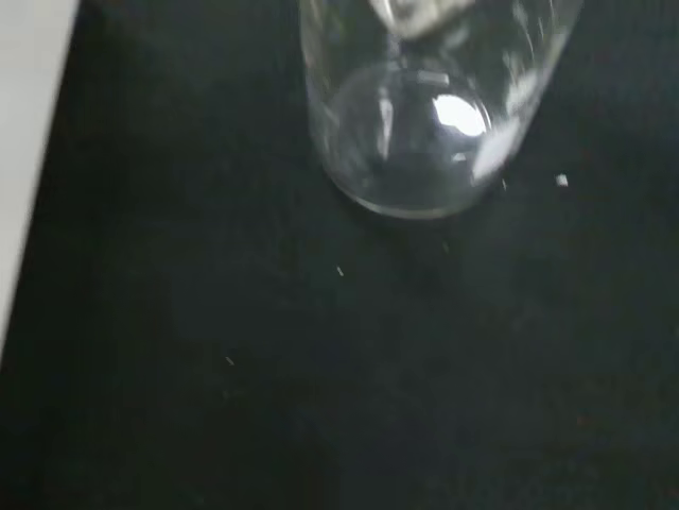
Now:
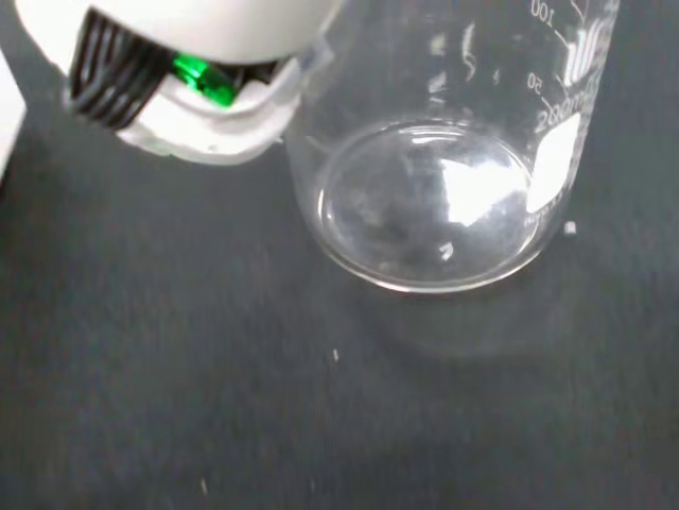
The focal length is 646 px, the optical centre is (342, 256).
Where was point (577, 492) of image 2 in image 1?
[505, 414]
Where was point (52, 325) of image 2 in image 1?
[115, 208]
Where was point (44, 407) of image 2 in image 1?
[112, 283]
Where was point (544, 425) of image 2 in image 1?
[495, 358]
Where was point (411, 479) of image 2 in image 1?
[386, 386]
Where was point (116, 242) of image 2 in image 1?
[166, 130]
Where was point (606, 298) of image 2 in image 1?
[578, 253]
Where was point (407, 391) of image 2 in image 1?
[396, 314]
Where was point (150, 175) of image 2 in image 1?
[196, 54]
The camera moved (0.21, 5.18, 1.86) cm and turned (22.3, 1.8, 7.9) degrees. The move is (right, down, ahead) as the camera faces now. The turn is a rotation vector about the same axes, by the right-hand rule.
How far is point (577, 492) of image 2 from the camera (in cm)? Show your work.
Match in image 1: (505, 414)
Lens distortion: small
With the camera's turn undone = (505, 414) rotated by (-22.3, -1.8, -7.9) degrees = (555, 692)
Disparity in y = 692 - 492 = 200 px
Pixels from centre = 692 - 256 = 436 px
Depth = (focal length * move down - pixels from centre * move ahead) / disparity = (646 * 5.18 - 436 * 1.86) / 200 = (3346.28 - 810.96) / 200 = 2535.32 / 200 = 12.7 cm
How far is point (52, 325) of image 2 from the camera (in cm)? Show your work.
Match in image 1: (115, 208)
Lens distortion: small
With the camera's turn undone = (115, 208) rotated by (-22.3, -1.8, -7.9) degrees = (91, 503)
Disparity in y = 503 - 325 = 178 px
Pixels from centre = 503 - 256 = 247 px
Depth = (focal length * move down - pixels from centre * move ahead) / disparity = (646 * 5.18 - 247 * 1.86) / 178 = (3346.28 - 459.42) / 178 = 2886.86 / 178 = 16.2 cm
